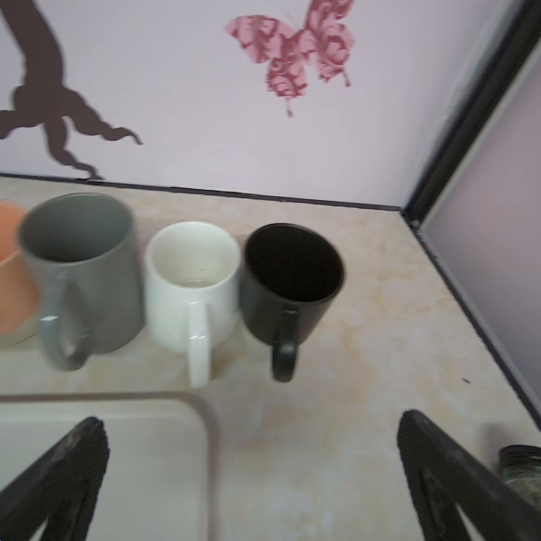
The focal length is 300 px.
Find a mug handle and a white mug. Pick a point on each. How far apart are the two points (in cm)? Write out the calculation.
Mug handle: at (51, 310), depth ≈ 19.6 cm
White mug: at (202, 294), depth ≈ 23.7 cm
Offset in the image plane ≈ 9.1 cm
Depth offset = 23.7 − 19.6 = 4.1 cm
Distance = √(offset in the image plane² + depth offset²) = √(9.1² + 4.1²) = 10.0 cm
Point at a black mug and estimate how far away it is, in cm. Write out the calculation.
Location: (286, 250)
Edge pixels: (254, 335), (311, 231)
Size in pixels = √((311 − 254)² + (335 − 231)²) = 119 px
Actual size ≈ 10.3 cm
Depth = focal length × actual size ÷ size in pixels = 300 × 10.3 ÷ 119 = 26.0 cm
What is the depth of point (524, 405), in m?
0.324
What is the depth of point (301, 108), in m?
0.459
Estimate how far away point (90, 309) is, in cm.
23.3
